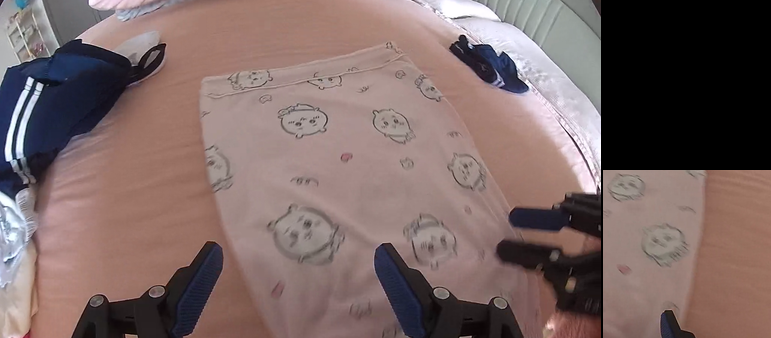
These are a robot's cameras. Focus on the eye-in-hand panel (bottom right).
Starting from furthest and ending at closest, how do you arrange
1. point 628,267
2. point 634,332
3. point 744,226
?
point 744,226 > point 628,267 > point 634,332

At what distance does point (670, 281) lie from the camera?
0.469 ft

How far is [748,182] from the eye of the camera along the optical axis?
0.204 metres

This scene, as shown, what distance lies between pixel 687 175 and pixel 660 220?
0.228 ft

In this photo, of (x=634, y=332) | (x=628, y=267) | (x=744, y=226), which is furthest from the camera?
(x=744, y=226)

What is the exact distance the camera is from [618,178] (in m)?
0.191

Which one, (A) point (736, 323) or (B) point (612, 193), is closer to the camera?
(A) point (736, 323)

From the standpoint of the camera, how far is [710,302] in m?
0.139

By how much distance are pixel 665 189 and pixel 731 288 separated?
0.370 feet

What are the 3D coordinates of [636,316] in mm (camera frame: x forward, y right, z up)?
(126, -34, -44)

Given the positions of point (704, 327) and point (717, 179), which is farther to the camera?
point (717, 179)

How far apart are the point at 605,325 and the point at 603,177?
162mm

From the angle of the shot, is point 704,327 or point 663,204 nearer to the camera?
point 704,327

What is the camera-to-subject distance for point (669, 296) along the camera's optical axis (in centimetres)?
13.8

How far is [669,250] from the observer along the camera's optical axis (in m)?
0.154

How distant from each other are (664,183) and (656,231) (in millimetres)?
62

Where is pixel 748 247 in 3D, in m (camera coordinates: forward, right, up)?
(0.163, 0.054, 0.006)

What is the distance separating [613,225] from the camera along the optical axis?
0.530 ft

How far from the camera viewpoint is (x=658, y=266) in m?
0.148

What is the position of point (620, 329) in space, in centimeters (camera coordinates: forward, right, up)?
(11.9, -4.3, -5.2)

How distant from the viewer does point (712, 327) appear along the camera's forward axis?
13.0 cm

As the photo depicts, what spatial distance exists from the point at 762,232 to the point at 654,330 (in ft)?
0.419

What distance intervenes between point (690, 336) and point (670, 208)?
11.9 centimetres
